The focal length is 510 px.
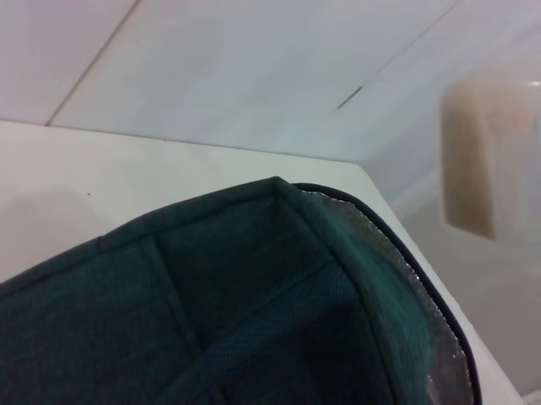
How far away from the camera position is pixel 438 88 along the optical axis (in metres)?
0.81

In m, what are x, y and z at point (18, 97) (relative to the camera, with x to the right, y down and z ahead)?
(-0.189, -0.082, 0.398)

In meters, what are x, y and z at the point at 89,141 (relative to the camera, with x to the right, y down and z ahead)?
(-0.159, -0.058, 0.469)

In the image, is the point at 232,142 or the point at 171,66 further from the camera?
the point at 232,142

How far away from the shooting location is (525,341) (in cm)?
141.6

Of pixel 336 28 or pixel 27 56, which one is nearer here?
pixel 27 56

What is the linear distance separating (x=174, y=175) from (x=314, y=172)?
31.2cm

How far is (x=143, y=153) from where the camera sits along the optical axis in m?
0.52

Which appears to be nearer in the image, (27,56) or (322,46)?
(27,56)

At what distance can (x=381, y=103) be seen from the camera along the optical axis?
0.76 metres

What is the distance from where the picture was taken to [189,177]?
1.804ft

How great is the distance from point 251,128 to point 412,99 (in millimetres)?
303

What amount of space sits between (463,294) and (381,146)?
786 mm

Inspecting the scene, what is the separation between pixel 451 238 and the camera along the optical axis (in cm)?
153.5

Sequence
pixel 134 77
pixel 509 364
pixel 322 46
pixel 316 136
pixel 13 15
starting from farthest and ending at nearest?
pixel 509 364 → pixel 316 136 → pixel 322 46 → pixel 134 77 → pixel 13 15

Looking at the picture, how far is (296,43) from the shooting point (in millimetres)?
513

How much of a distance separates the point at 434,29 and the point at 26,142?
475mm

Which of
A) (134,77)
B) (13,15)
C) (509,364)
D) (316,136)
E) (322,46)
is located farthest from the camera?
(509,364)

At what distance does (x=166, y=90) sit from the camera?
18.86 inches

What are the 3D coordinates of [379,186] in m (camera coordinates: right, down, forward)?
(0.258, -0.042, 1.158)

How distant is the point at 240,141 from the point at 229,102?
0.10m

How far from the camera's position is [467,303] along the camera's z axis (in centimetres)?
151.2

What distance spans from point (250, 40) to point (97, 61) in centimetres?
14.2
